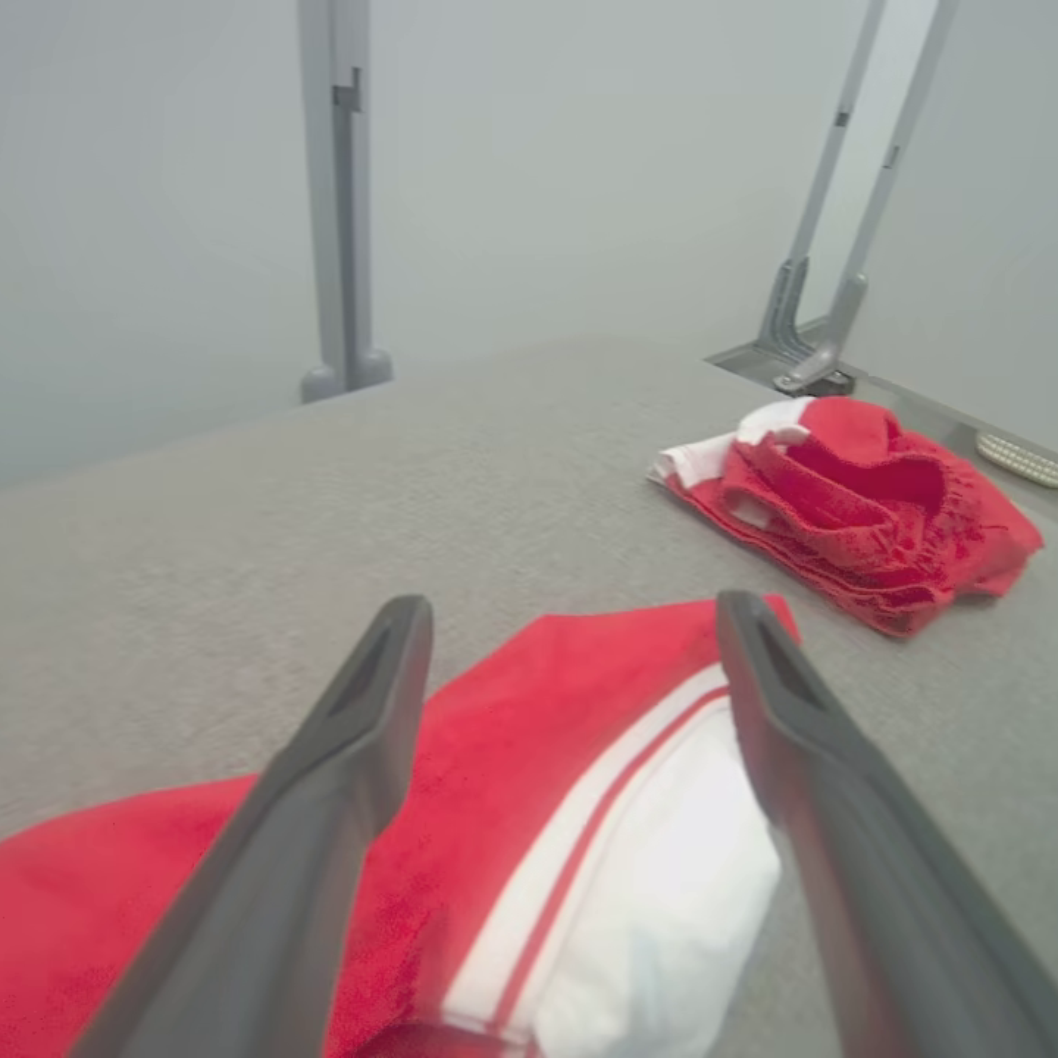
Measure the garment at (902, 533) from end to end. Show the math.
True span ≈ 15.6 cm
Edges: (740, 427), (997, 595)
Span in pixels = sqrt((997 - 740)^2 + (595 - 427)^2) = 307 px
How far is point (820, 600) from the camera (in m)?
0.35
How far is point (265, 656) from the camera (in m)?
0.26
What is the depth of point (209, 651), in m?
0.26
